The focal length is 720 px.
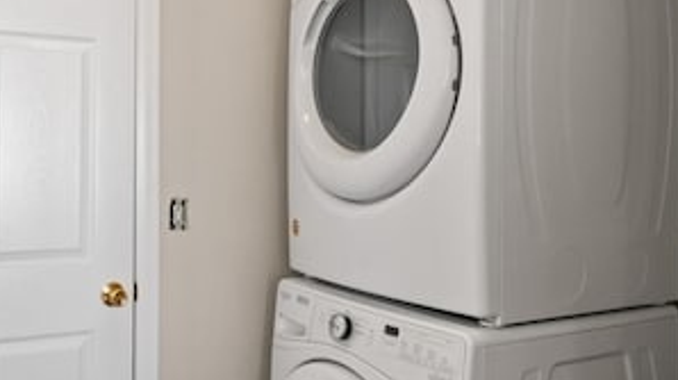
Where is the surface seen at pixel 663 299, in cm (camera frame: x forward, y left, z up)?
(169, -66, -23)

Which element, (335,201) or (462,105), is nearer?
(462,105)

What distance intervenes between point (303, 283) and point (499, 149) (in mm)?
644

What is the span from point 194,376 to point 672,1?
4.57 feet

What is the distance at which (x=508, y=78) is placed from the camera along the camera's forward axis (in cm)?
140

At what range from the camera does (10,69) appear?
157cm

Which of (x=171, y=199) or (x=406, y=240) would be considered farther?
(x=171, y=199)

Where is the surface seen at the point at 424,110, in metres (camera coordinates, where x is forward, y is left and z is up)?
(1.42, -0.15, 0.15)

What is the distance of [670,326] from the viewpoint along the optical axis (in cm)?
168

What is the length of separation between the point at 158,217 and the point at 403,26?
75cm

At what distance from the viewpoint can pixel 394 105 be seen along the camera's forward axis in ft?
5.17

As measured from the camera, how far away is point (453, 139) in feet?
4.57

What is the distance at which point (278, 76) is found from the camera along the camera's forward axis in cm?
201

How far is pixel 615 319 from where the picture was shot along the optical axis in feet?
5.19

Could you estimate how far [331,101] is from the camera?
69.2 inches

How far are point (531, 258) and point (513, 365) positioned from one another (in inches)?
7.9

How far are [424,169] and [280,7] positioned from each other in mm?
807

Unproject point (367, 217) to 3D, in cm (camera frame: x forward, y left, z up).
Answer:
(157, -5, -6)

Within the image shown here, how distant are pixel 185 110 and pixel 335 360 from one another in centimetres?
74

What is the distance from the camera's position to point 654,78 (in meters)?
1.65

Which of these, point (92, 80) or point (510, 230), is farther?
point (92, 80)
